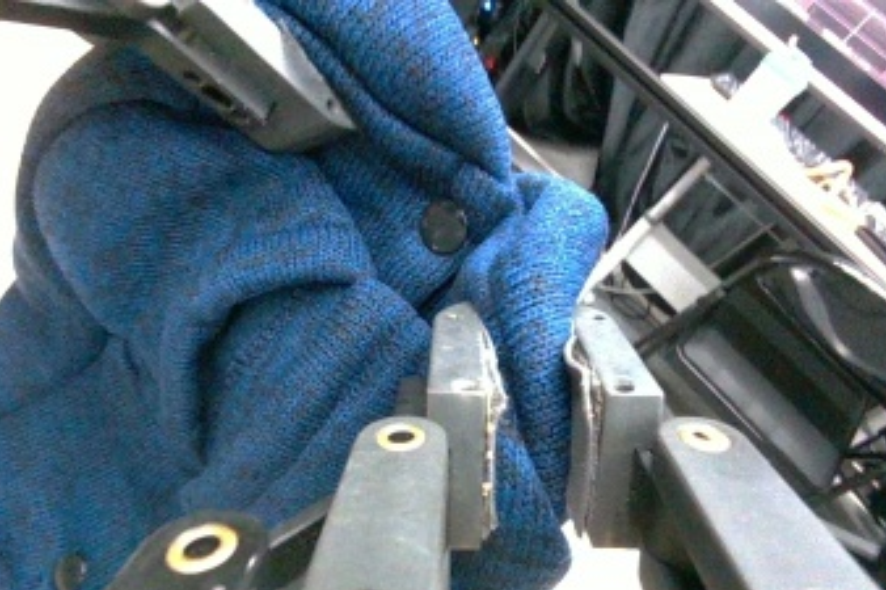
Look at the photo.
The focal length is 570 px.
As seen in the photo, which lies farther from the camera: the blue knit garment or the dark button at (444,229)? the dark button
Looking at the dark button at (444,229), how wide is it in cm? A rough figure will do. 1 cm
